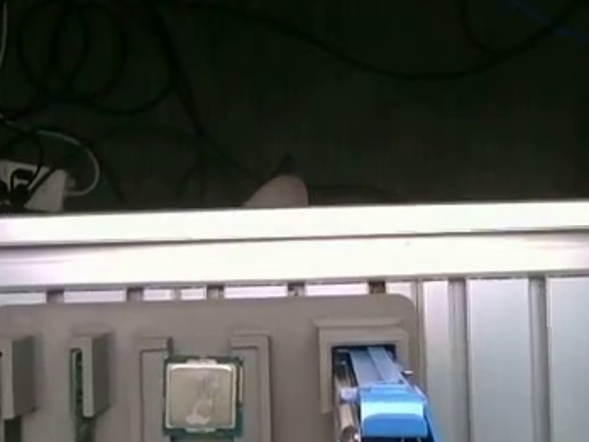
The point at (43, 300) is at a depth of 0.332 m.
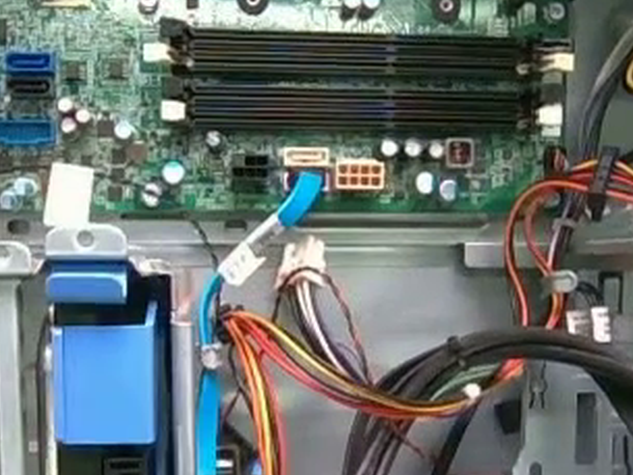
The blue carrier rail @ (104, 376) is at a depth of 0.180 m.
